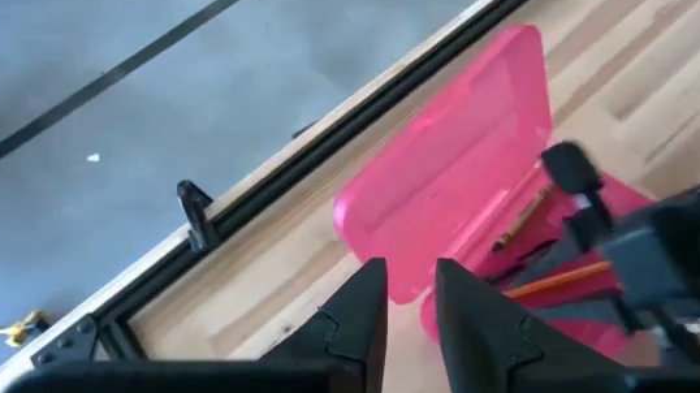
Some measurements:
Which one's further back, the brown crayon @ (x=519, y=221) or the spot at (x=126, y=69)?

spot at (x=126, y=69)

What's the distance from my viewpoint to the spot at (x=348, y=169), in cm?

46.1

Where along the depth axis is the spot at (x=253, y=352), counting from the camera, in cm?

39.8

Please give distance of the spot at (x=126, y=69) from the brown crayon @ (x=519, y=221). (Unit: cm)

188.1

